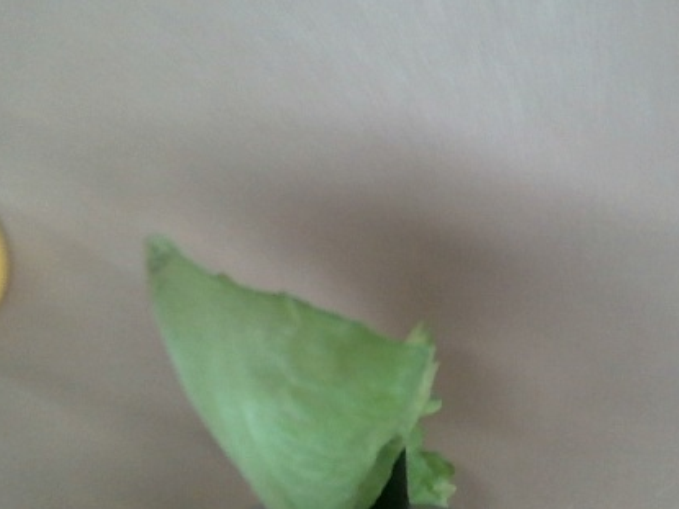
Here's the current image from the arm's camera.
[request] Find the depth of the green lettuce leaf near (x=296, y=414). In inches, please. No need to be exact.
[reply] About 5 in.
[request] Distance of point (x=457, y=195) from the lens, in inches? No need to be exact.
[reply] Somewhere near 9 in.
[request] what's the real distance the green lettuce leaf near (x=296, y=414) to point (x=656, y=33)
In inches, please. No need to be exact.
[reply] About 7 in apart.
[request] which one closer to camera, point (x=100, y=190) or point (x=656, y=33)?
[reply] Looks like point (x=656, y=33).
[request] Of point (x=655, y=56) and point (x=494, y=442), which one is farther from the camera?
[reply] That would be point (x=494, y=442).
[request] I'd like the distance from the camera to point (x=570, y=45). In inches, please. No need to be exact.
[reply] Estimated at 8 in.
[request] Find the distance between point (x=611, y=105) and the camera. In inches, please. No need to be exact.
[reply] Around 8 in.
